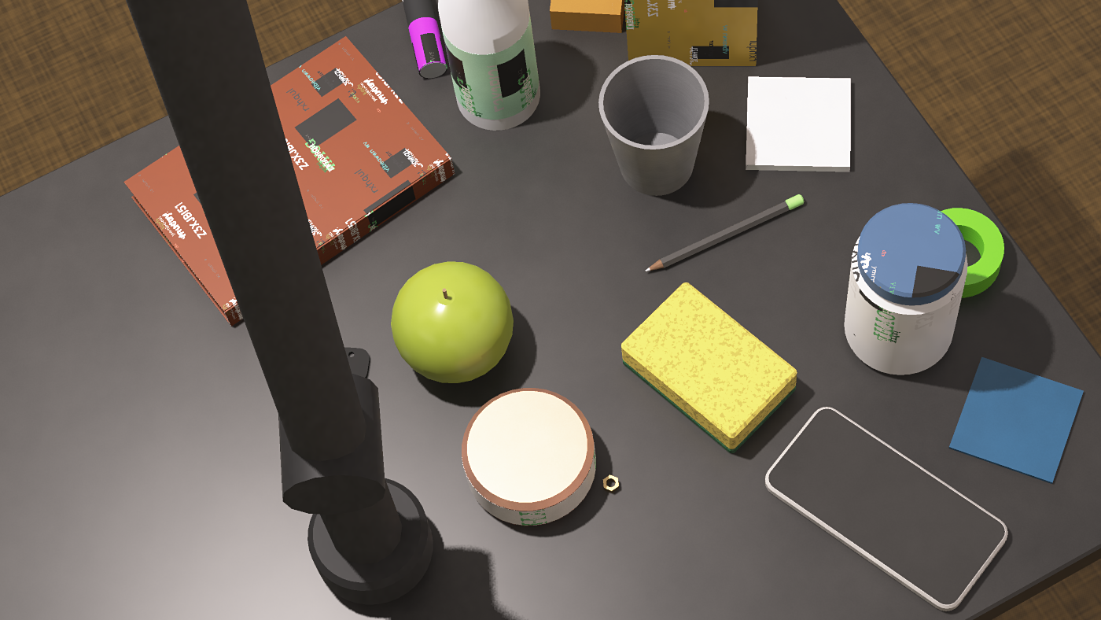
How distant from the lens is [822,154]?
149.4 centimetres

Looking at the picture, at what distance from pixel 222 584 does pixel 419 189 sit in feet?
1.003

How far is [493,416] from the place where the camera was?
1.394 metres

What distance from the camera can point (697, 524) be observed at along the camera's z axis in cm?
138.9

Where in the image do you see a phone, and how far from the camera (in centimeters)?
[886, 508], 137.6 centimeters

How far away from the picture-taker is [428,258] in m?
1.488

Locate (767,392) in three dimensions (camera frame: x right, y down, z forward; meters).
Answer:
(0.139, 0.053, 1.395)

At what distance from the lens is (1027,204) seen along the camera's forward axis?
242.4 centimetres

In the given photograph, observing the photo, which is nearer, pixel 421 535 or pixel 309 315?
pixel 309 315

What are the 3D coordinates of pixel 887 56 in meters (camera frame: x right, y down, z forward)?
(0.392, -0.295, 2.522)

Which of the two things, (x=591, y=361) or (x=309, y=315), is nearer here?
(x=309, y=315)

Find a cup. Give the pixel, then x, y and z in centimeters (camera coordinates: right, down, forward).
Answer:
[654,117], at (7.2, -13.3, 150.1)

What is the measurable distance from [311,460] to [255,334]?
153mm

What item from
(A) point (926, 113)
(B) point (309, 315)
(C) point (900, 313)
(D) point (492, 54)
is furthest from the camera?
(A) point (926, 113)

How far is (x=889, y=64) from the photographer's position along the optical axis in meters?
2.517

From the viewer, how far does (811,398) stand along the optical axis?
1422 mm

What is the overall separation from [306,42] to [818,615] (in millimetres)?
1409

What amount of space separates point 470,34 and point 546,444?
10.80 inches

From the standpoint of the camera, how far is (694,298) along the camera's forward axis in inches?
56.23
